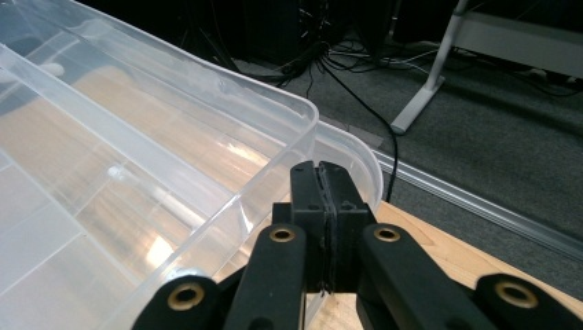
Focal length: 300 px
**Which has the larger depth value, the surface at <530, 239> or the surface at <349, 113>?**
The surface at <349, 113>

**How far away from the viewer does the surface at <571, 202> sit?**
1.07m

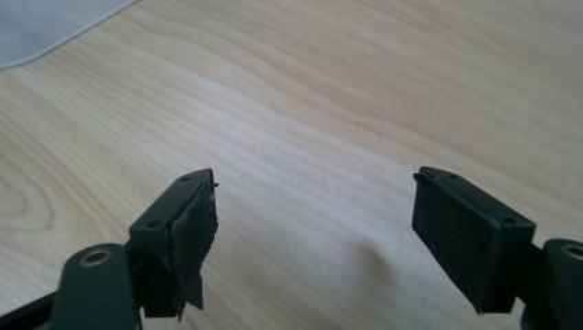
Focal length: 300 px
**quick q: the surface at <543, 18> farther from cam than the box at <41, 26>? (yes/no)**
Yes

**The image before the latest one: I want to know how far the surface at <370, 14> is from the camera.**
1.53m

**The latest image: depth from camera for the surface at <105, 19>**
0.18m

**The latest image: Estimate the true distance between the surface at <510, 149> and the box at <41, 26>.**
0.27m

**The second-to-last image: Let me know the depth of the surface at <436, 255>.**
0.27m

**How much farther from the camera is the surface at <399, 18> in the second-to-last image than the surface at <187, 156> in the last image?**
1.54m

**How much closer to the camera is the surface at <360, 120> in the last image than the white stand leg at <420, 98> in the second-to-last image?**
1.27m

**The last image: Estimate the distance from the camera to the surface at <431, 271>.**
0.12m

